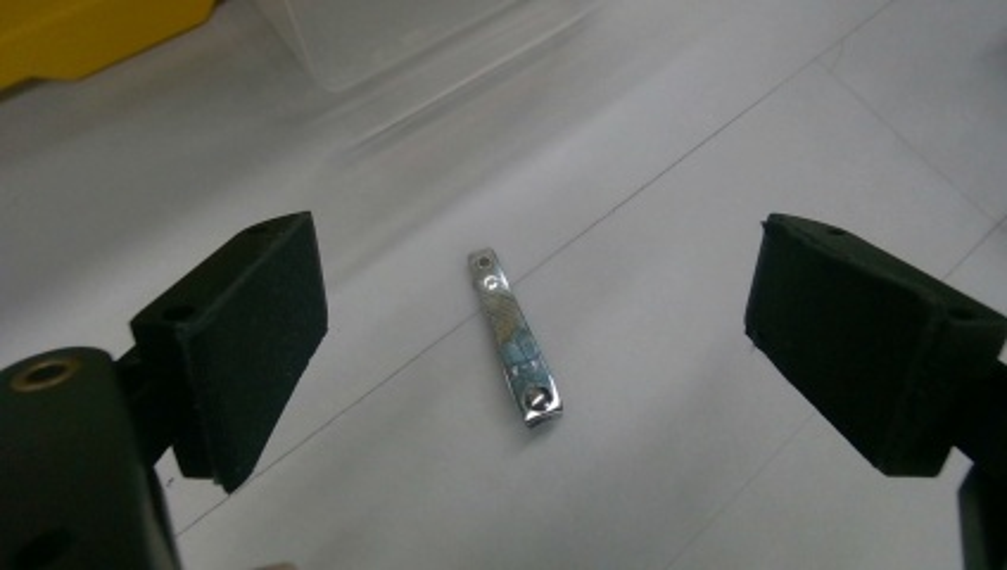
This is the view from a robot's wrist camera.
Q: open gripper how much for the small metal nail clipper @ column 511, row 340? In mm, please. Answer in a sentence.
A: The span of the small metal nail clipper @ column 511, row 340 from edge to edge is 12 mm.
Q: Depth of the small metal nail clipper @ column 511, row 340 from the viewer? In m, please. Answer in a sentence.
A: The distance between the lens and the small metal nail clipper @ column 511, row 340 is 0.159 m.
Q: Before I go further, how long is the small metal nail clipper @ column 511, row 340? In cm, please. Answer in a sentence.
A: The real-world length of the small metal nail clipper @ column 511, row 340 comes to approximately 5.7 cm.
